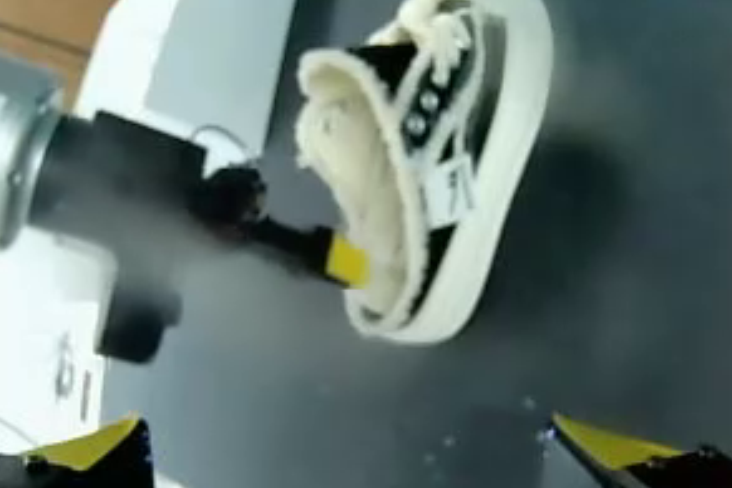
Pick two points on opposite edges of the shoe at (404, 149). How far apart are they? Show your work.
Physical size ≈ 13.7 cm
Edge pixels: (296, 145), (530, 155)
Apparent size = √((530 - 296)² + (155 - 145)²) = 234 px
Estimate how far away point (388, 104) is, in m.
0.256
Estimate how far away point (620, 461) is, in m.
0.080
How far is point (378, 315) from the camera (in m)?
0.326
